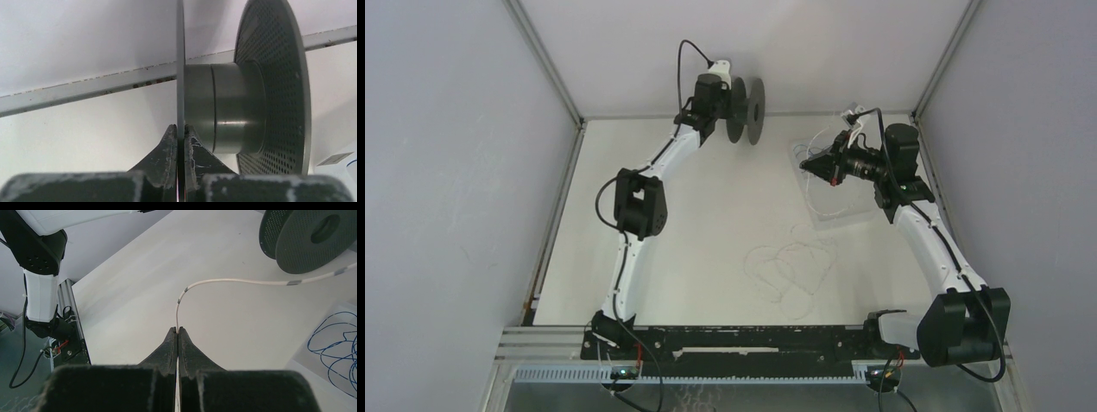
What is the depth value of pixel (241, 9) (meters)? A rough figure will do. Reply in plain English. That's 0.25 m.
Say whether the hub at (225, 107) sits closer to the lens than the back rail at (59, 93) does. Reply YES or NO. YES.
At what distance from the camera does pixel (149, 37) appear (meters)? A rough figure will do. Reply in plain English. It's about 0.26 m away.
